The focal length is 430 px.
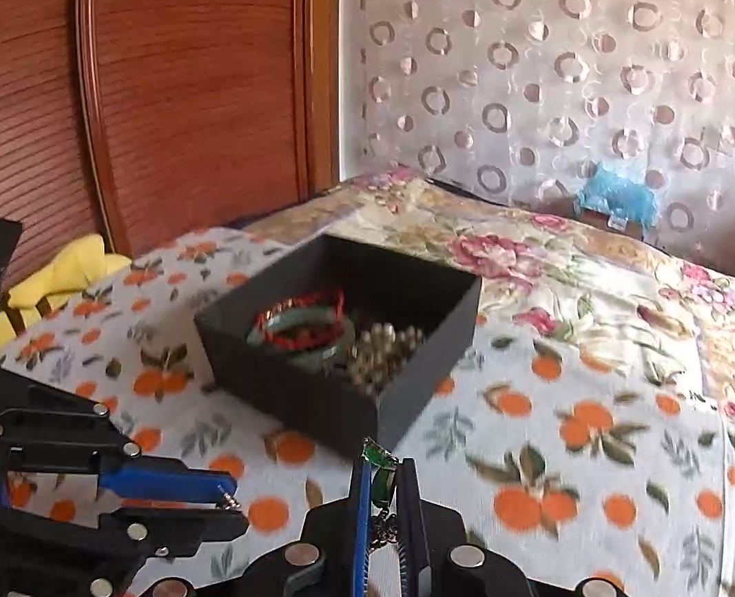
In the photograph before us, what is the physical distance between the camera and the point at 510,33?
5.310 ft

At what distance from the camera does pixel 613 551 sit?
154mm

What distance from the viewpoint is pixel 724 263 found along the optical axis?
1.450 m

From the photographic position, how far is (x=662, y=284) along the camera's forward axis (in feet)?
3.235

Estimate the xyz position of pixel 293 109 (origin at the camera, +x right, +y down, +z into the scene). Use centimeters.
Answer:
(-24.0, -62.5, 127.8)

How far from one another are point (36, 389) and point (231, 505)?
104 mm

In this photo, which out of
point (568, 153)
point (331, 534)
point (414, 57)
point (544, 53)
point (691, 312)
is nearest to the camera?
point (331, 534)

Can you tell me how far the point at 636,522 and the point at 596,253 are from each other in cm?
111.5

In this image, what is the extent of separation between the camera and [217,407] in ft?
0.816

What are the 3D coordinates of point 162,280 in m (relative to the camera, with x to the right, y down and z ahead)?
(-0.206, -0.024, 0.396)

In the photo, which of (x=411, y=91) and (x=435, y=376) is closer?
(x=435, y=376)

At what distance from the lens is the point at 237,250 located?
0.437 metres

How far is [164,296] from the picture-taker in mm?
369

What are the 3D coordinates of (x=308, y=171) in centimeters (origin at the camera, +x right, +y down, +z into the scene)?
(-20.7, -45.2, 144.0)

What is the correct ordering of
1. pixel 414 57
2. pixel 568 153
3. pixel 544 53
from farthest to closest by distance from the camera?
pixel 414 57 → pixel 568 153 → pixel 544 53

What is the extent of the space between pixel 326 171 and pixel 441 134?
67.7 cm

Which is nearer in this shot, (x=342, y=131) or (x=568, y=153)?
(x=568, y=153)

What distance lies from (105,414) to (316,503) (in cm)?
11.1

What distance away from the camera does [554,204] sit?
75.00 inches

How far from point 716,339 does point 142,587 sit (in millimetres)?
1151

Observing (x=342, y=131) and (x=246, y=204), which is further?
(x=342, y=131)

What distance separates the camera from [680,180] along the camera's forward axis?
1.484 m

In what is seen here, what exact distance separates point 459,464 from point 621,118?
6.432ft
